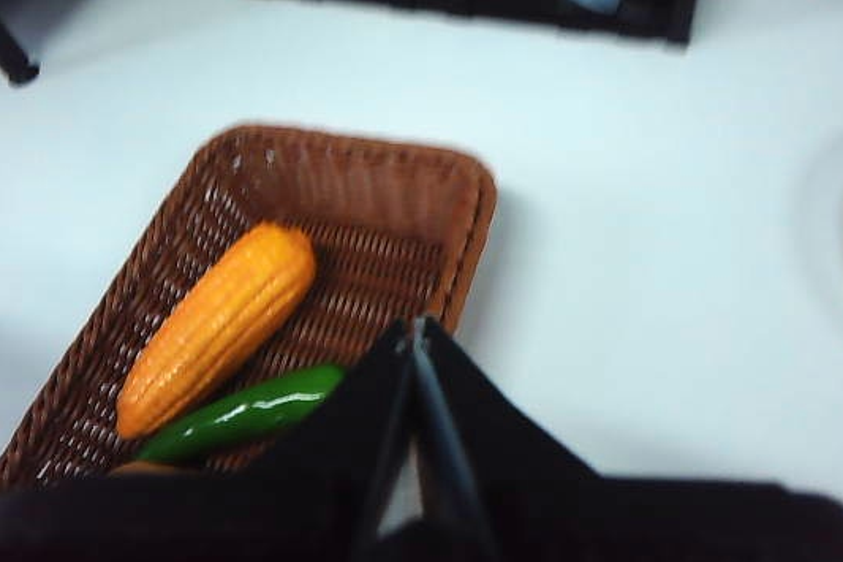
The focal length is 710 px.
Q1. What's the actual width across the orange corn located at (x=252, y=288)?
(A) 7.7 cm
(B) 4.6 cm
(C) 2.7 cm
A1. (B) 4.6 cm

